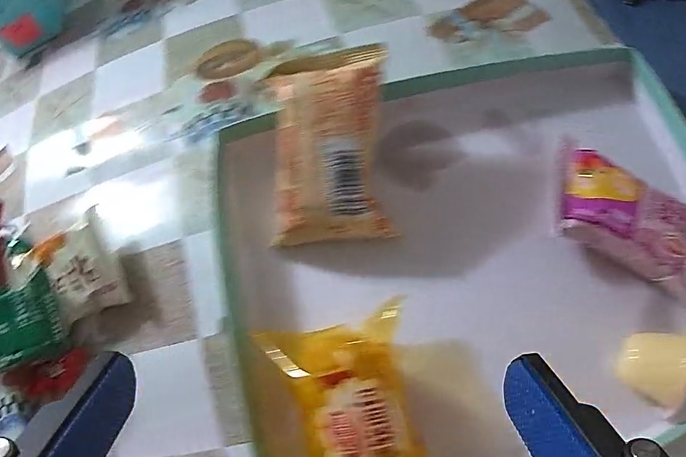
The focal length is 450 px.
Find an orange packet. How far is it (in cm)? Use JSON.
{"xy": [330, 149], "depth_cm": 20.8}
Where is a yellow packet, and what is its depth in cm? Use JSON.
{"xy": [359, 424], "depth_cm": 16.0}
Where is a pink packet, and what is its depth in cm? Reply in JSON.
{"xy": [628, 214], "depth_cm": 18.5}
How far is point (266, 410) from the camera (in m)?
0.20
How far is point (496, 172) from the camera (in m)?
0.24
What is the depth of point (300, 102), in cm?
20.9
